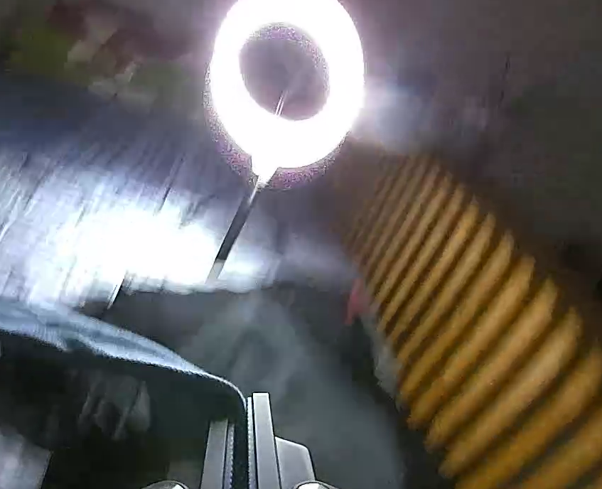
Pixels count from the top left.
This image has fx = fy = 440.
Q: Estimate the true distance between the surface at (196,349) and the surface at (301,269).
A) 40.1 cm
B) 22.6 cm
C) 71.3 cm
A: A
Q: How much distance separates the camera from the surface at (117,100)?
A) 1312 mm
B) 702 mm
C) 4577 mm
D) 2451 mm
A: A
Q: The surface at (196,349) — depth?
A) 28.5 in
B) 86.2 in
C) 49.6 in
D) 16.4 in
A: D
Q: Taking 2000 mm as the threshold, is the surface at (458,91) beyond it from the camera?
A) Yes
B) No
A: B
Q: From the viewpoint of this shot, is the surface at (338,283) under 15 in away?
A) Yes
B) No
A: B
